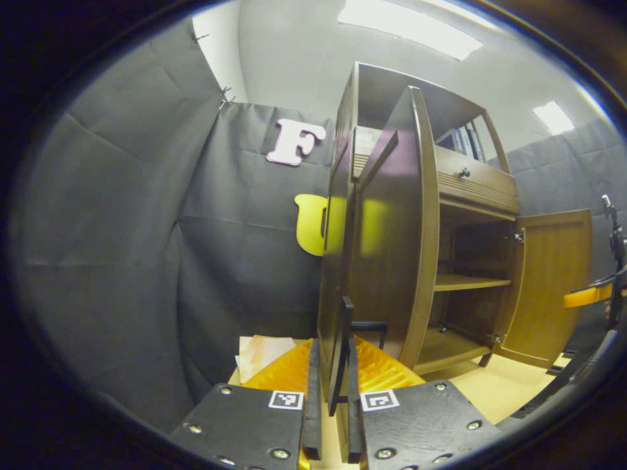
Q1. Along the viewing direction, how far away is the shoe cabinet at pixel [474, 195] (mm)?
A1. 154 millimeters

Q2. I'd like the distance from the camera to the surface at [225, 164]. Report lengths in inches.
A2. 13.4 inches

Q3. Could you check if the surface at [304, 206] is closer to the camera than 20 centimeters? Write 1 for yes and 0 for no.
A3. 0

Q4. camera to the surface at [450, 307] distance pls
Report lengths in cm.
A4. 27.3 centimeters

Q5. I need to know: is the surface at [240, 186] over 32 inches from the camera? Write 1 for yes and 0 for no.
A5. 0

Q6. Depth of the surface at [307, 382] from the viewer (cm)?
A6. 7.2 centimeters

